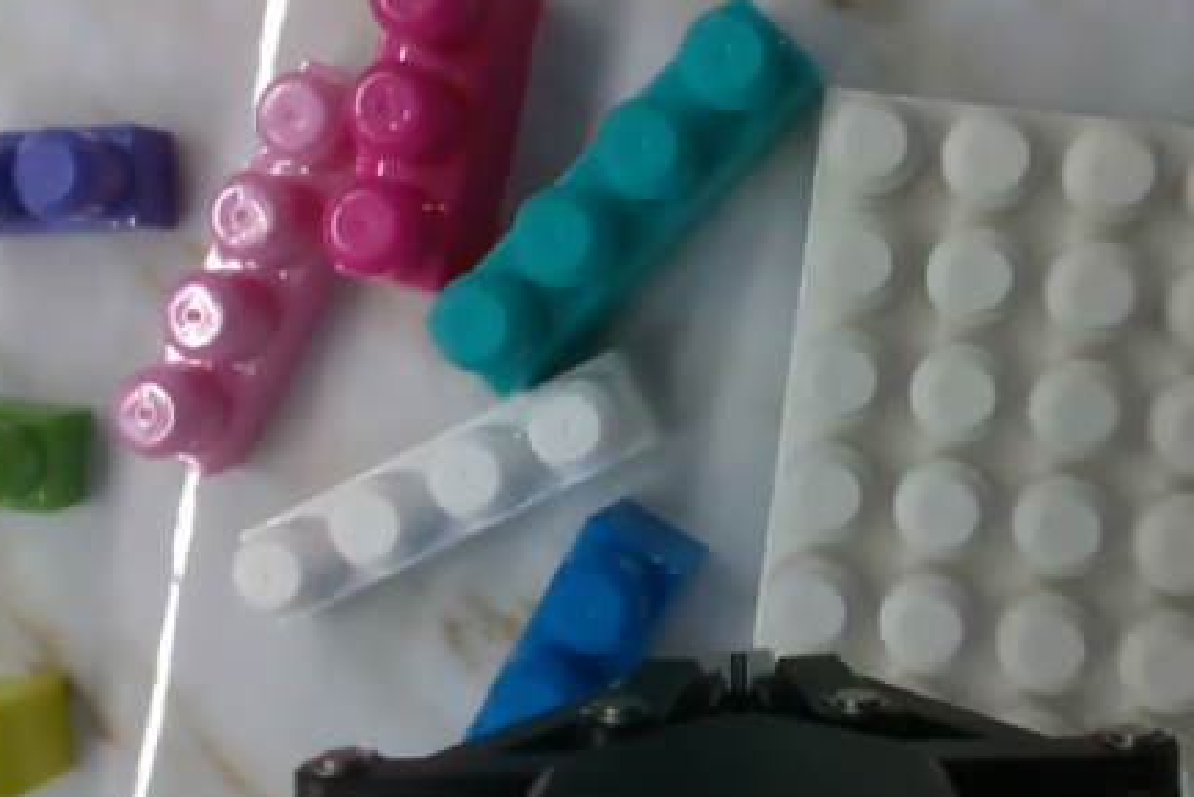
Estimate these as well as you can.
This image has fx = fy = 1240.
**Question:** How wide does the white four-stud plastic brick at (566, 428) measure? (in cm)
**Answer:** 2.9 centimetres

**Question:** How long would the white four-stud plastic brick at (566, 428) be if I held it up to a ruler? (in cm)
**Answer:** 12.8 centimetres

